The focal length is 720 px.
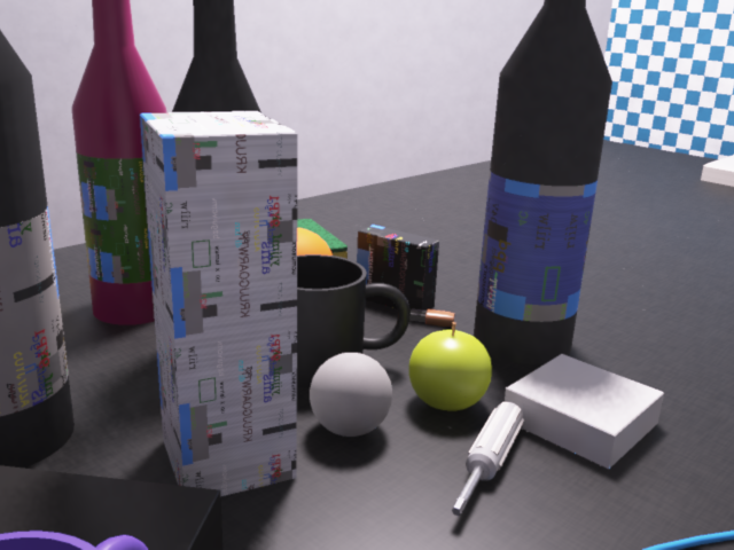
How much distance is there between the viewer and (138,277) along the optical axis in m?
0.64

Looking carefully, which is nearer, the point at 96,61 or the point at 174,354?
the point at 174,354

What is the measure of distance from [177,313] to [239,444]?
0.308 ft

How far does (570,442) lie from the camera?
49.0cm

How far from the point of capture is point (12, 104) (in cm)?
39.7

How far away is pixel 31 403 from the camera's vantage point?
449 mm

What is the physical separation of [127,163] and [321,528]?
1.148ft

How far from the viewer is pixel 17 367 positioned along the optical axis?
436mm

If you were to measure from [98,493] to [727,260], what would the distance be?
792mm

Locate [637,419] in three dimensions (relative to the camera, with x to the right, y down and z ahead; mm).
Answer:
(184, 99, 489)

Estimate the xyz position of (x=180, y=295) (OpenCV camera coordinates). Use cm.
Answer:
(-9.7, 1.0, 38.2)

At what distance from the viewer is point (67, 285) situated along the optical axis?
73.4 centimetres

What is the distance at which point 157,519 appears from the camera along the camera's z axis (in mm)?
357

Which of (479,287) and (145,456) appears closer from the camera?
(145,456)

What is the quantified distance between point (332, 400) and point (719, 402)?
31.3 centimetres

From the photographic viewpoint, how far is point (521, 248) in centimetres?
57.8

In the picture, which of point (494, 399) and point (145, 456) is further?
point (494, 399)
